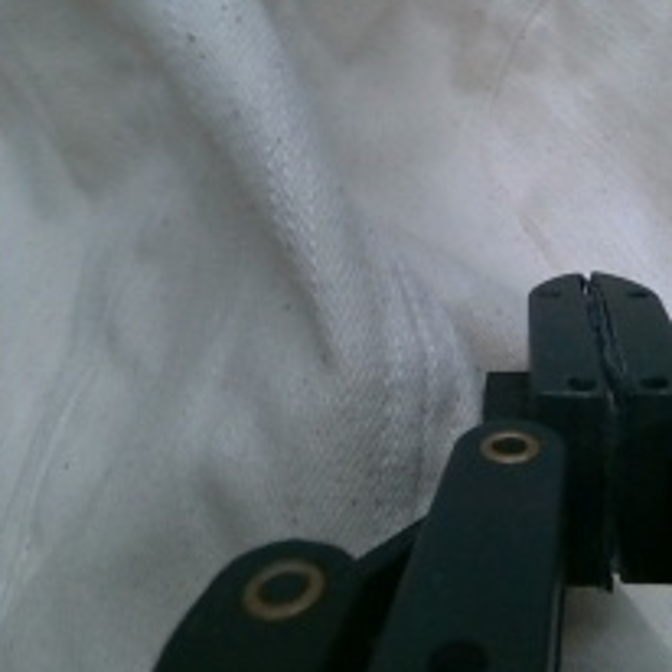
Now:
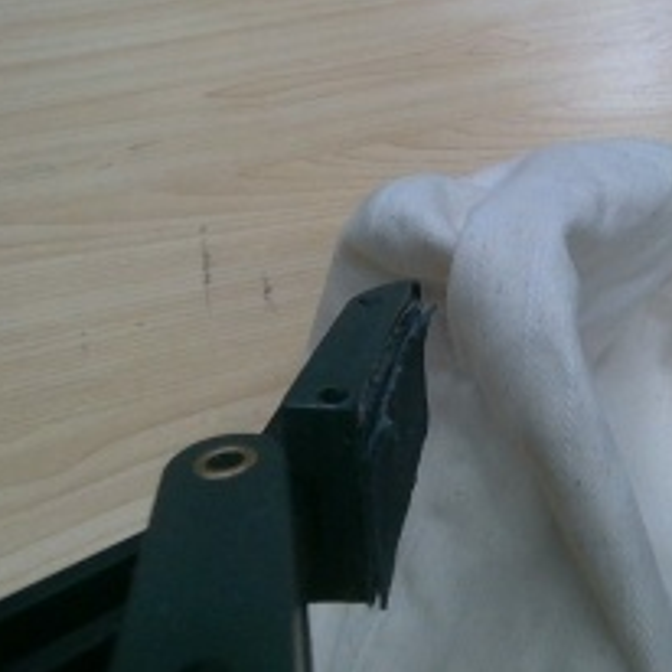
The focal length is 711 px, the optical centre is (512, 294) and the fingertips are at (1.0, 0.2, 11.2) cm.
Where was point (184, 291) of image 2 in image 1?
out of view
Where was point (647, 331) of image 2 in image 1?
[428, 41]
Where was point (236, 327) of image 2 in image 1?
out of view
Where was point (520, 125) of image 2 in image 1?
out of view
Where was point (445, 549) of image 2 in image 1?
[151, 297]
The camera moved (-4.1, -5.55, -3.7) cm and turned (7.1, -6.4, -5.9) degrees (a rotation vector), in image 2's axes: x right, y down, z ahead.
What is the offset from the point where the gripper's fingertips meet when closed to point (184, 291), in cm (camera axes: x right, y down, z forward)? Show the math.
In image 1: out of view, so can't triangulate
Depth ≈ 26.0 cm
Right of the camera = (x − centre x) × depth ÷ focal length = (184 − 512) × 26.0 ÷ 711 = -12.0 cm
Down from the camera = (y − centre y) × depth ÷ focal length = (291 − 294) × 26.0 ÷ 711 = -0.1 cm
Offset = (right, down, depth) − fingertips = (-12.0, -0.1, 26.0) − (1.0, 0.2, 11.2) = (-13.0, -0.3, 14.8) cm
Between the fingers? no
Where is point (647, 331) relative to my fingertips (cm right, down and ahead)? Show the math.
In image 1: (428, 41)
Lens distortion: small
Without the rotation = (428, 41) rotated by (-7.1, 6.4, 5.9) degrees = (530, 135)
Disparity in y = 135 − 331 = -196 px
Pixels from centre = 135 − 294 = -159 px
Depth = (focal length × move down − pixels from centre × move ahead) ÷ disparity = (711 × (-5.55) − (-159) × (-3.7)) ÷ (-196) = (-3946.05 − 588.3) ÷ (-196) = -4534.35 ÷ (-196) = 23.1 cm
Right of the camera = (x − centre x) × depth ÷ focal length = (647 − 512) × 23.1 ÷ 711 = 4.4 cm
Down from the camera = (y − centre y) × depth ÷ focal length = (331 − 294) × 23.1 ÷ 711 = 1.2 cm
Offset = (right, down, depth) − fingertips = (4.4, 1.2, 23.1) − (1.0, 0.2, 11.2) = (3.4, 1.0, 11.9) cm
Between the fingers? no
